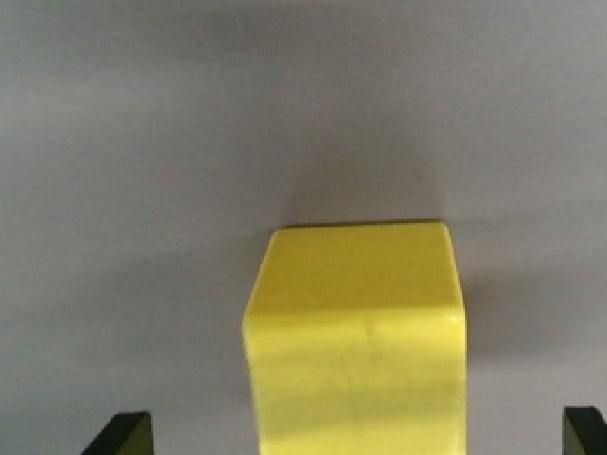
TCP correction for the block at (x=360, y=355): 1 mm to the right and 18 mm up
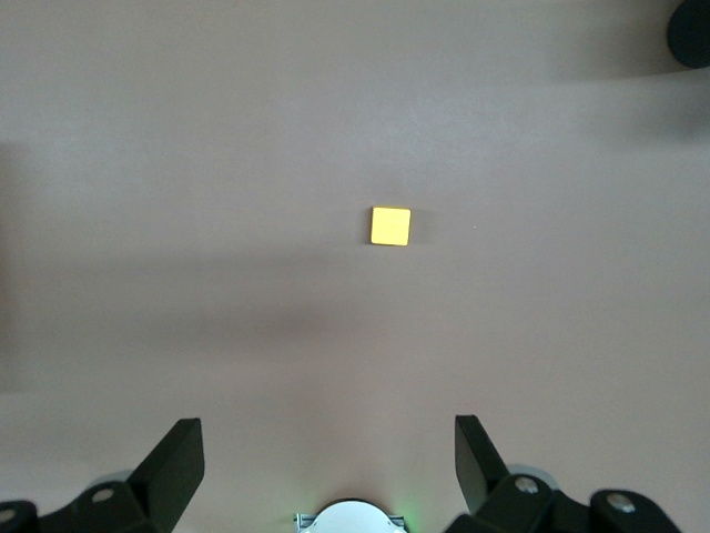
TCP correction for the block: 61 mm to the right and 65 mm up
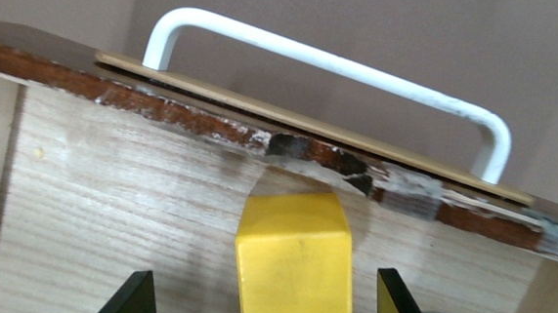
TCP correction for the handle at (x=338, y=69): 31 mm to the right and 89 mm up
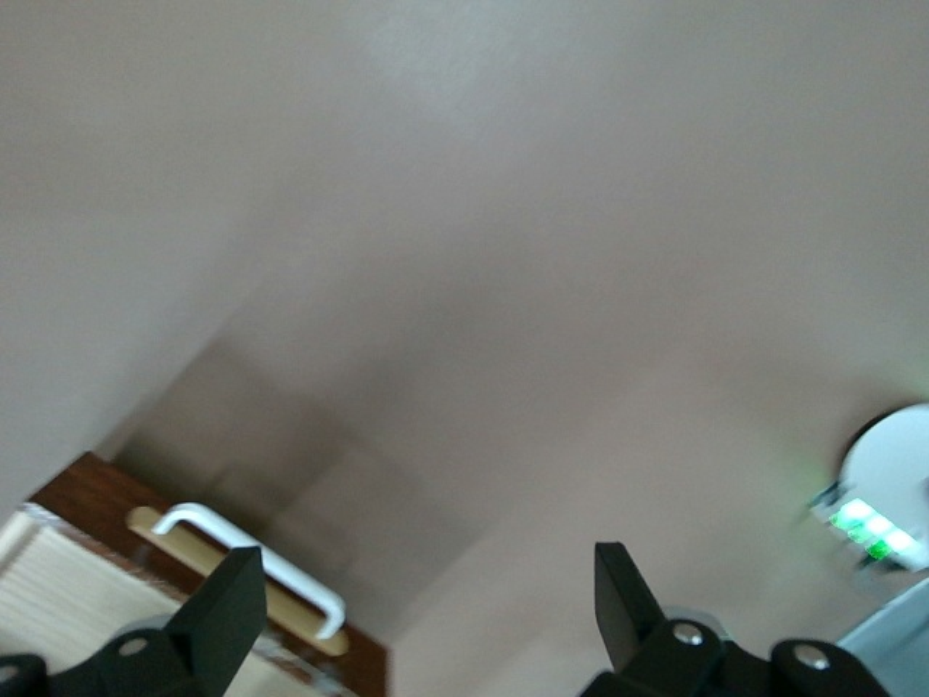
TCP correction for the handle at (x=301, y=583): 121 mm to the left and 160 mm down
